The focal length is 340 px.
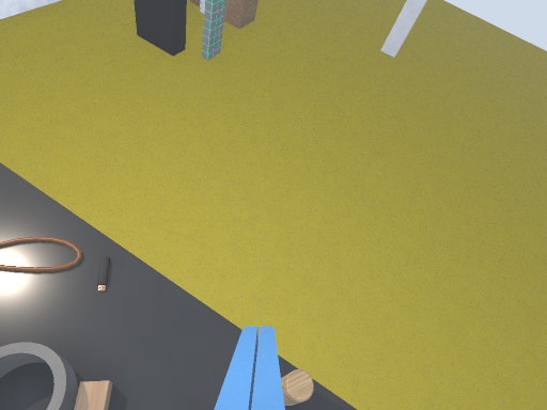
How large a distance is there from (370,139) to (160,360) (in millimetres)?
1780

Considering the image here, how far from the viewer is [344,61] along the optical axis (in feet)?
7.80

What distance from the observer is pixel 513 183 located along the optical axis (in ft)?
6.64

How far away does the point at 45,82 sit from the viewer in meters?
1.60

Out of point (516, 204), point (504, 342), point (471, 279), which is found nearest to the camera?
point (504, 342)

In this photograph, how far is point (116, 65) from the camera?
1.79m

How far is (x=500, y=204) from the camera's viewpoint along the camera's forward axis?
188.0 centimetres

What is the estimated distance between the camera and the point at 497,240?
1.71 m

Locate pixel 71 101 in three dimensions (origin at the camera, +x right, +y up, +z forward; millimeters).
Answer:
(-947, 482, 1566)

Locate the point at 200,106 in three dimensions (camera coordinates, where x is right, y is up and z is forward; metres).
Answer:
(-0.384, 0.519, 1.758)

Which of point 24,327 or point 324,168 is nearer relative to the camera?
point 24,327

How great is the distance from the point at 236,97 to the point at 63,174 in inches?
37.52

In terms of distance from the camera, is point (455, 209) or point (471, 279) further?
point (455, 209)

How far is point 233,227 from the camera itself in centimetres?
138.5

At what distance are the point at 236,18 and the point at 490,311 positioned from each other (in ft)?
7.32

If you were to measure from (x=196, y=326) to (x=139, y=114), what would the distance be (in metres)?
1.44

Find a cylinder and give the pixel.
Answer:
(297, 387)

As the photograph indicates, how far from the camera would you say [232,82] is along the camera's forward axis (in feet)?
6.35
